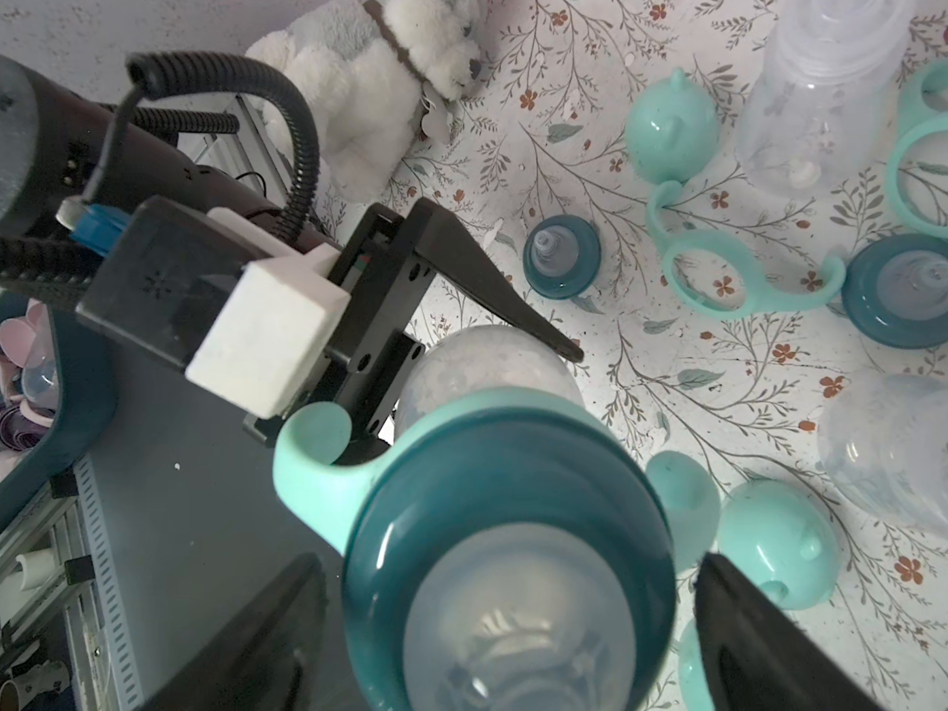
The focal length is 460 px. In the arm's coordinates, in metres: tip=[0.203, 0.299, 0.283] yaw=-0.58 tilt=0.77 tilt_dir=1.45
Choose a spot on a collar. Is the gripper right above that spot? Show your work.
Collar: pixel (373, 9)
Where the gripper would land: (657, 472)
Offset right in the image: about -0.203 m
Offset up in the image: about 0.358 m
Image right, in the arm's axes = (cos(yaw), sin(yaw)) = (cos(-0.58), sin(-0.58)) = (0.836, -0.548)
Image up, in the arm's axes = (-sin(yaw), cos(yaw)) = (0.548, 0.836)
Move = offset right * image right + offset up * image up = -0.203 * (0.836, -0.548) + 0.358 * (0.548, 0.836) = (0.026, 0.411) m
Goal = tip + move = (0.203, 0.299) + (0.026, 0.411) = (0.229, 0.710) m
Length of the move = sqrt(0.026^2 + 0.411^2) = 0.412 m
Lined up (within 0.02 m)? 0.412 >= 0.02, so no
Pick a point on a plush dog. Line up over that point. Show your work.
Plush dog: pixel (373, 56)
Where the gripper would land: (657, 472)
Offset right in the image: about -0.203 m
Offset up in the image: about 0.317 m
Image right, in the arm's axes = (cos(yaw), sin(yaw)) = (cos(-0.58), sin(-0.58)) = (0.836, -0.548)
Image up, in the arm's axes = (-sin(yaw), cos(yaw)) = (0.548, 0.836)
Move = offset right * image right + offset up * image up = -0.203 * (0.836, -0.548) + 0.317 * (0.548, 0.836) = (0.004, 0.376) m
Goal = tip + move = (0.203, 0.299) + (0.004, 0.376) = (0.207, 0.675) m
Length of the move = sqrt(0.004^2 + 0.376^2) = 0.376 m
Lined up already (within 0.02 m)? 0.376 >= 0.02, so no
